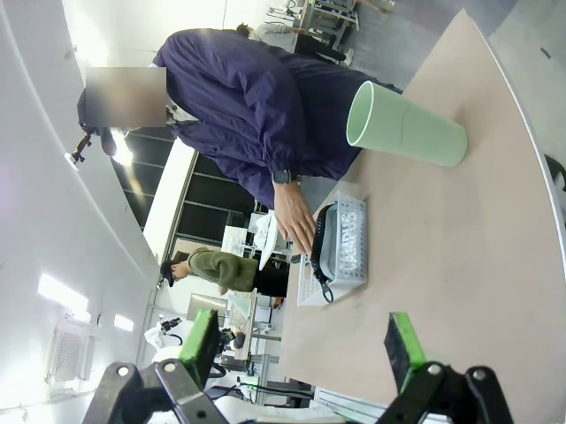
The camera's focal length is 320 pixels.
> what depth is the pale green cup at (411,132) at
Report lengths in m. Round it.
0.36 meters
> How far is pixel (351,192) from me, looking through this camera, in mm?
788 millimeters
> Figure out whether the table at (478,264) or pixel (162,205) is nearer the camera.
The table at (478,264)
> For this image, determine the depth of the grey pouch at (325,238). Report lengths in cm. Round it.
68 centimeters
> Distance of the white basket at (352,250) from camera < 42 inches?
Yep
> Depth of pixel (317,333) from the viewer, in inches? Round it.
33 inches
